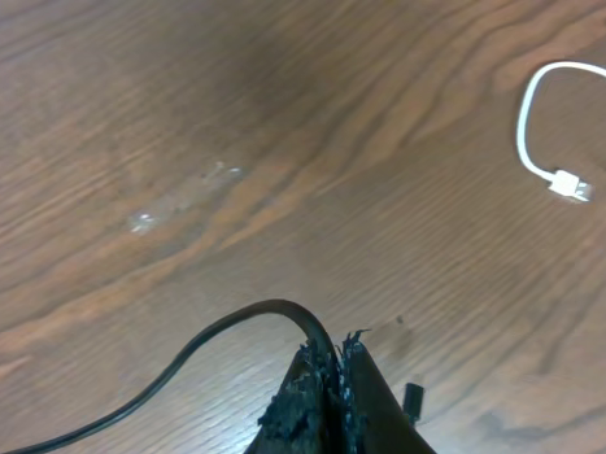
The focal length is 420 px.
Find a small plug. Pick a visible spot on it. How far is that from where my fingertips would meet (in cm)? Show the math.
Where the fingertips would meet: at (321, 386), depth ≈ 9.5 cm
Small plug: at (569, 187), depth ≈ 29.3 cm
Forward = object depth − fingertip depth = 29.3 − 9.5 = 19.8 cm
Right of the fingertips ≈ 17.3 cm
Down from the fingertips ≈ -6.6 cm
Total distance = √(forward² + right² + down²) = √(19.8² + 17.3² + (-6.6)²) = 27.1 cm
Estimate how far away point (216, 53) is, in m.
0.30
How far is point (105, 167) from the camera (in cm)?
28.6
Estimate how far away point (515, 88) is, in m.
0.30
